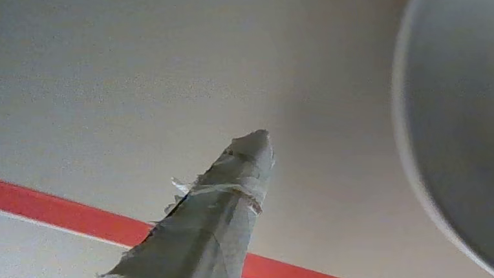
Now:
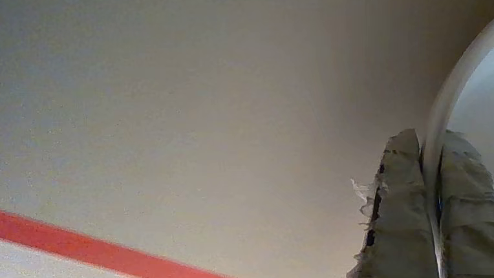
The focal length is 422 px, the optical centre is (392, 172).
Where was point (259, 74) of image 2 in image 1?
[264, 37]
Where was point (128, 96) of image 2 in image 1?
[129, 60]
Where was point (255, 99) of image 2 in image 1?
[260, 64]
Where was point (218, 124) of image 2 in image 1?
[221, 88]
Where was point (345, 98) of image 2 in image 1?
[352, 63]
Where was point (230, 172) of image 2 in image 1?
[234, 138]
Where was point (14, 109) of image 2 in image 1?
[10, 72]
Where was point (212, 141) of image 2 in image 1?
[215, 106]
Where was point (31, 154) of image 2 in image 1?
[27, 118]
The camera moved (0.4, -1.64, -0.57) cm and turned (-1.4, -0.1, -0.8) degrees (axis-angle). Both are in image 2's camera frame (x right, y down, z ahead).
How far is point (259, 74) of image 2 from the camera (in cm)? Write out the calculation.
In image 1: (264, 37)
Lens distortion: small
Corrected for the turn = (264, 37) rotated by (1.4, 0.1, 0.8) degrees = (266, 24)
Parallax in y = 24 - 74 = -50 px
Pixels from centre = 24 - 172 = -148 px
Depth = (focal length × move down - pixels from centre × move ahead) / parallax = (422 × (-1.64) - (-148) × (-0.57)) / (-50) = (-692.08 - 84.36) / (-50) = -776.44 / (-50) = 15.5 cm
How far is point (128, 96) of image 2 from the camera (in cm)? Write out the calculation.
In image 1: (129, 60)
Lens distortion: small
Corrected for the turn = (129, 60) rotated by (1.4, 0.1, 0.8) degrees = (130, 45)
Parallax in y = 45 - 96 = -51 px
Pixels from centre = 45 - 172 = -127 px
Depth = (focal length × move down - pixels from centre × move ahead) / parallax = (422 × (-1.64) - (-127) × (-0.57)) / (-51) = (-692.08 - 72.39) / (-51) = -764.47 / (-51) = 15.0 cm
